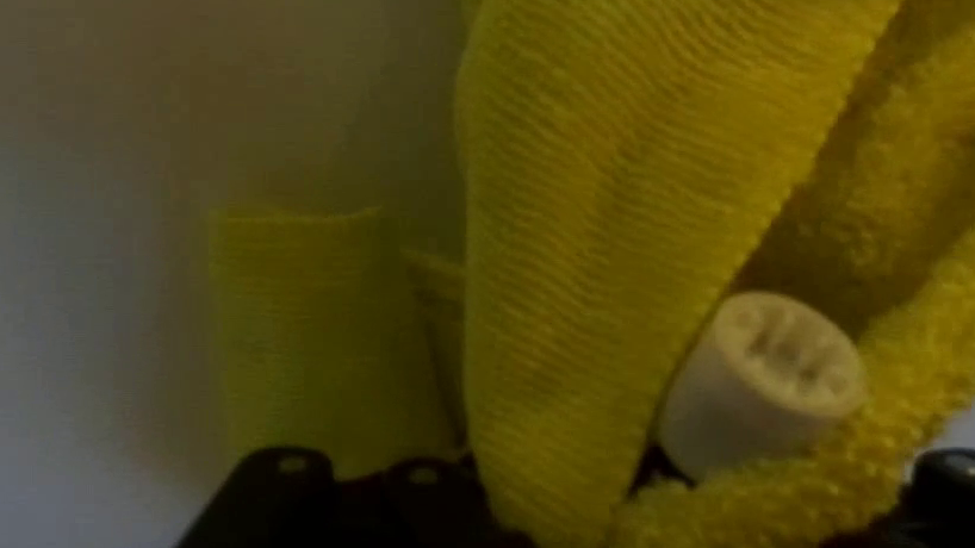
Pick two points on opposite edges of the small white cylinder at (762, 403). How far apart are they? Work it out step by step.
Physical size: about 2.0 cm
Edge pixels: (701, 332), (801, 449)
Size in pixels = sqrt((801 - 701)^2 + (449 - 332)^2) = 154 px
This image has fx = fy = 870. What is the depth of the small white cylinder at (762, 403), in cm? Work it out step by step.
Distance from the camera = focal length * physical size / size in pixels = 870 * 2.0 / 154 = 11.3 cm
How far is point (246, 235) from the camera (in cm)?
16.6
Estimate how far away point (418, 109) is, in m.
0.159
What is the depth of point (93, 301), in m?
0.185
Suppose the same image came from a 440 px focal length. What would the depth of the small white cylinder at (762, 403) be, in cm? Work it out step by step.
Distance from the camera = focal length * physical size / size in pixels = 440 * 2.0 / 154 = 5.7 cm
